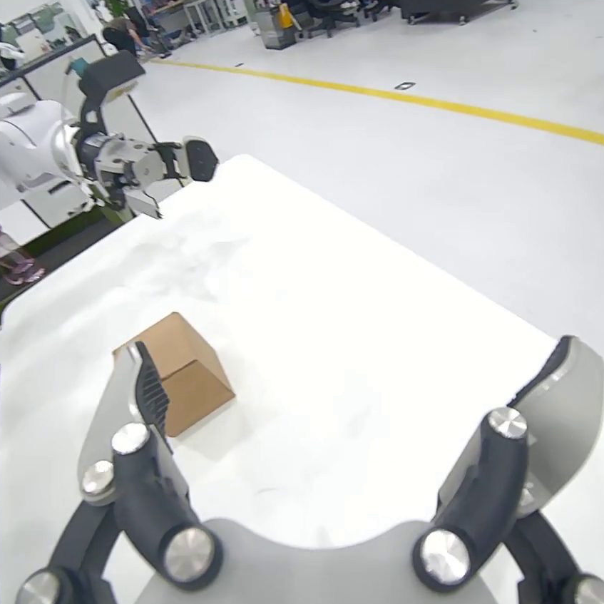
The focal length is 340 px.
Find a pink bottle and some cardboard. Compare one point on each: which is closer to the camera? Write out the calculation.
Pink bottle: at (19, 268), depth ~ 84.2 cm
Cardboard: at (190, 370), depth ~ 32.2 cm
Comparison: 32.2 < 84.2
Closer: cardboard
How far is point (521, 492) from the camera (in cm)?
6.8
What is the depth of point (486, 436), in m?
0.078
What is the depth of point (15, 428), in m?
0.428
